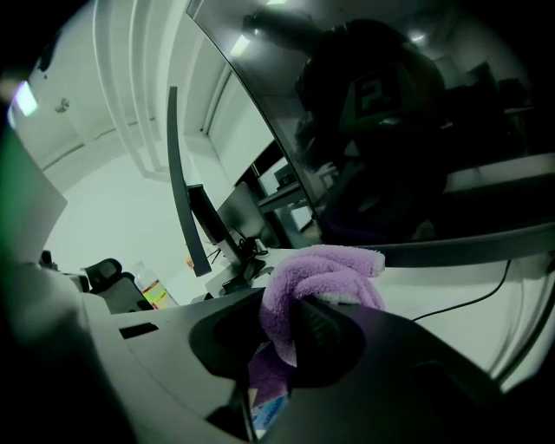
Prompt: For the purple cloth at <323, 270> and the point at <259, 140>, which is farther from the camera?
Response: The point at <259, 140> is the more distant one.

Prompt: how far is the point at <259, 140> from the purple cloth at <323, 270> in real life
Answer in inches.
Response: About 29.1 inches.

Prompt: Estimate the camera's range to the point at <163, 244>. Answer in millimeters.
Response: Its depth is about 1273 millimeters.

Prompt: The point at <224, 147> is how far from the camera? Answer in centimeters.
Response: 91.1 centimeters or so.

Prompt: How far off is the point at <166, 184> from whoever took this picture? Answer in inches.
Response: I'd say 55.7 inches.

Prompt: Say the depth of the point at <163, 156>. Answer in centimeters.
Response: Roughly 130.2 centimeters.

